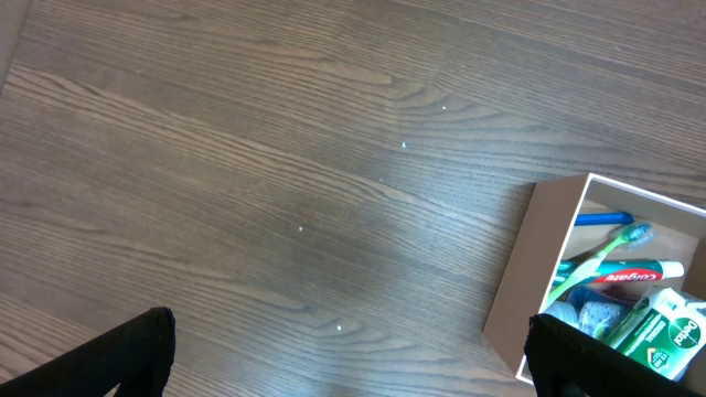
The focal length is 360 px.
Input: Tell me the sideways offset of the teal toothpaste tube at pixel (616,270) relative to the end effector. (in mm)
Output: Right 277 mm
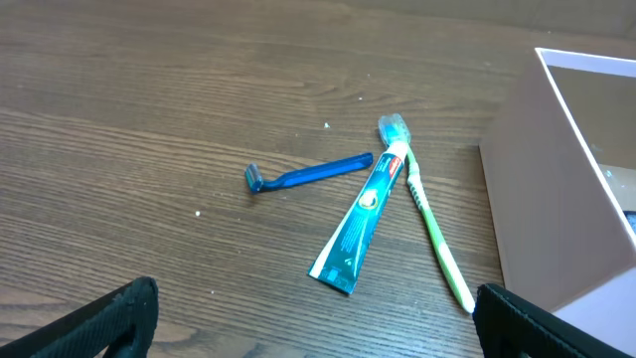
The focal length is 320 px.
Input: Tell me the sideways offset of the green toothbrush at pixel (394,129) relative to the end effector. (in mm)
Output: Right 72 mm
